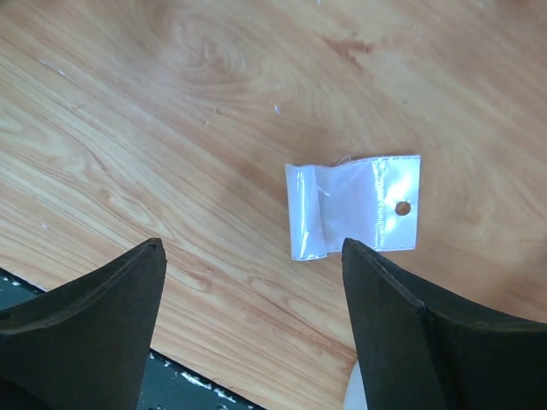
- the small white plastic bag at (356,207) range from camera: 200 mm
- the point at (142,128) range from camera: 187 mm
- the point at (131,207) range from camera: 200 mm
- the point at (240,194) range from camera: 200 mm
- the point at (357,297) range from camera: 127 mm
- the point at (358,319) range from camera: 126 mm
